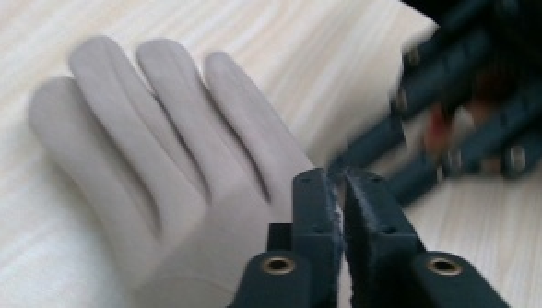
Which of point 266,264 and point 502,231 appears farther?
point 502,231

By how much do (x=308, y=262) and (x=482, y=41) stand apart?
0.497 ft

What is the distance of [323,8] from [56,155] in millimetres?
214

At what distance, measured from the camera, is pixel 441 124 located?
0.680 ft

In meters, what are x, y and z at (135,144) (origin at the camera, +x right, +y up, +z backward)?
(-0.055, 0.003, -0.167)

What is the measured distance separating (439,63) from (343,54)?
0.10 meters

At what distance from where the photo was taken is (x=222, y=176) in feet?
0.54

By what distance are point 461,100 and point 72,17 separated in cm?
21.2

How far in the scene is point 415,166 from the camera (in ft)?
0.52

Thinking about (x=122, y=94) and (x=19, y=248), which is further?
(x=122, y=94)

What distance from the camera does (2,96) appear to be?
190mm

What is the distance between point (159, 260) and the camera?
0.484 feet

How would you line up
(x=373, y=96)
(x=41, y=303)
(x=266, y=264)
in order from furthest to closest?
1. (x=373, y=96)
2. (x=41, y=303)
3. (x=266, y=264)

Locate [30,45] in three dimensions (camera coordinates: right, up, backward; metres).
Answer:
(-0.119, 0.054, -0.210)

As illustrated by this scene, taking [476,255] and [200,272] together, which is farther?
[476,255]

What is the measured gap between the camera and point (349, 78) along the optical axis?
0.26m

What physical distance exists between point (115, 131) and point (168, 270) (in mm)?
62

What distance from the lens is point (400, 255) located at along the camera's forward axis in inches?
2.91

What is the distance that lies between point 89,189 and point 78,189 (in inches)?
0.65

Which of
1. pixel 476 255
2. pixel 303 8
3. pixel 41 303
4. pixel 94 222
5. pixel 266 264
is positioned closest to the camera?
pixel 266 264

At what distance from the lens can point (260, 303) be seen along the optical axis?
6.0 centimetres

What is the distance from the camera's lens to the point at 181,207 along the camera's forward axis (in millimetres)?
157

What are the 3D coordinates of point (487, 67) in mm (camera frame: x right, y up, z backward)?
(99, 40, -178)
